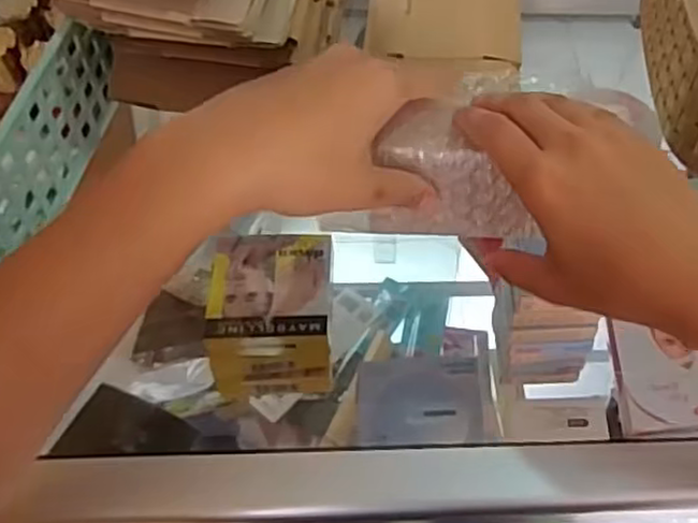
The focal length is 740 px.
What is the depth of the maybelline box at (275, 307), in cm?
56.4
